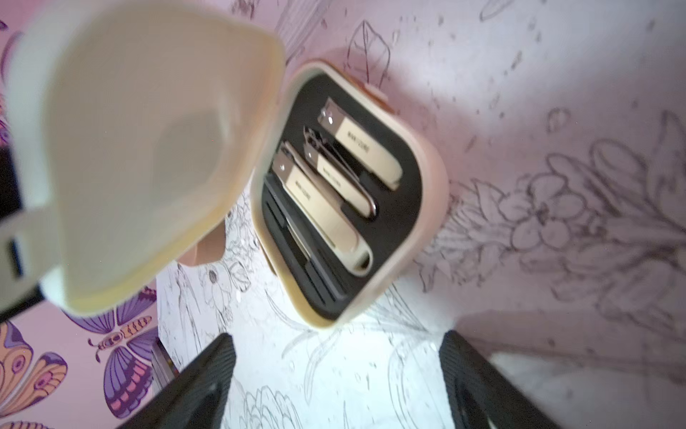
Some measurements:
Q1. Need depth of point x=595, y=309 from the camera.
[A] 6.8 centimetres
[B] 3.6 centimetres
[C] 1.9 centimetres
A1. [A]

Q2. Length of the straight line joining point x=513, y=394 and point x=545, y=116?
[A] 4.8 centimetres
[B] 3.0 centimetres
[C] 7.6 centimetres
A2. [C]

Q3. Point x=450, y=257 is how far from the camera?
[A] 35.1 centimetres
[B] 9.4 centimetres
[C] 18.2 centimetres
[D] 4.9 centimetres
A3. [B]

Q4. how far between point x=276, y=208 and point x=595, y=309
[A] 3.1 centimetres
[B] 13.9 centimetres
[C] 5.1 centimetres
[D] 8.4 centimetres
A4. [B]

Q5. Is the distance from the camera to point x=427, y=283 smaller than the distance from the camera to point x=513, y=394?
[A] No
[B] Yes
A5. [A]

